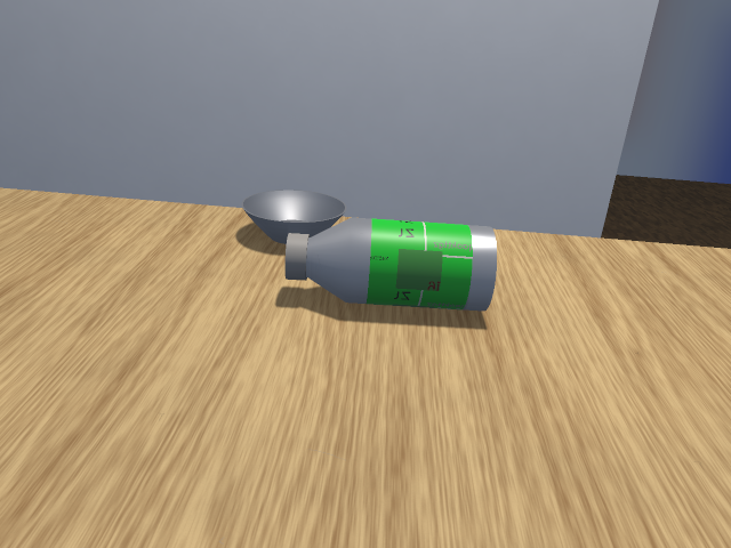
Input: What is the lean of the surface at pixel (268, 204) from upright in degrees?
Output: 39 deg.
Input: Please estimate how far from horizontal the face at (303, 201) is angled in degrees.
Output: 52 deg.
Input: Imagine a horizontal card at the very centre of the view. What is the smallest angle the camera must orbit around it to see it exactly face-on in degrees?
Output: 66 deg.
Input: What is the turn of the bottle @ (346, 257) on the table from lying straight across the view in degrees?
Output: 0 deg.
